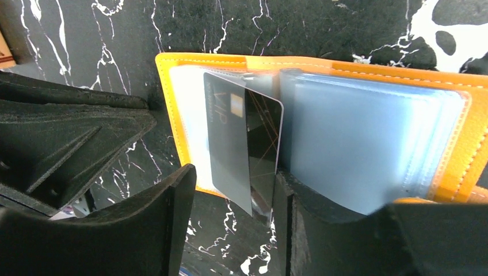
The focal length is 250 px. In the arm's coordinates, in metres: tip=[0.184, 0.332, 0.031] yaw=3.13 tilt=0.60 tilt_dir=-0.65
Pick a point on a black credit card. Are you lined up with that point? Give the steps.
Black credit card: pixel (244, 114)
Spot straight below the gripper: (231, 170)
Error right in the picture: about 0.011 m
Error up in the picture: about 0.040 m
Picture right, in the arm's axes = (cos(yaw), sin(yaw)) = (cos(3.13), sin(3.13)) = (-1.000, 0.012)
Picture up, in the arm's axes = (-sin(yaw), cos(yaw)) = (-0.012, -1.000)
Move = error right * picture right + error up * picture up = 0.011 * (-1.000, 0.012) + 0.040 * (-0.012, -1.000) = (-0.011, -0.040) m
Target = tip + move = (0.184, 0.332) + (-0.011, -0.040) = (0.173, 0.292) m
Length of the move = sqrt((-0.011)^2 + (-0.040)^2) = 0.041 m
Lined up (within 0.02 m)? 0.041 >= 0.02, so no
